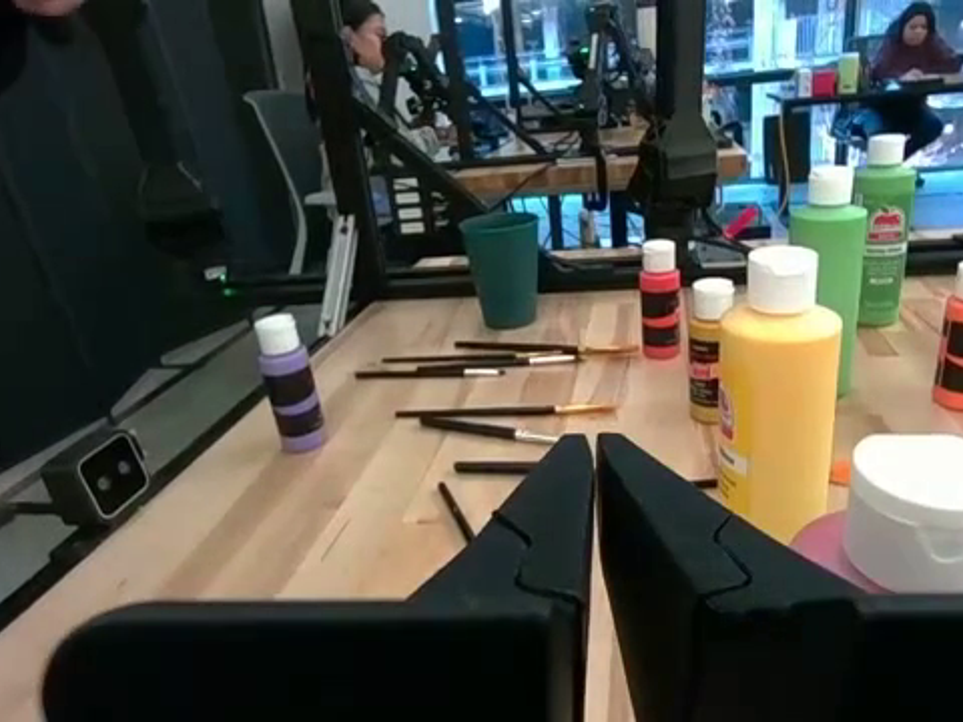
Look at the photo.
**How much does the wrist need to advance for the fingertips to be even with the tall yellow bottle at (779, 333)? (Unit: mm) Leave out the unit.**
151

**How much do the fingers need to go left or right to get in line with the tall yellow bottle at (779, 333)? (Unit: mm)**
83 right

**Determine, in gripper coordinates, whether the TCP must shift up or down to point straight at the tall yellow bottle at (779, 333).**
down

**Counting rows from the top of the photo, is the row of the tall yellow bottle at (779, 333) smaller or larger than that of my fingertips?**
smaller

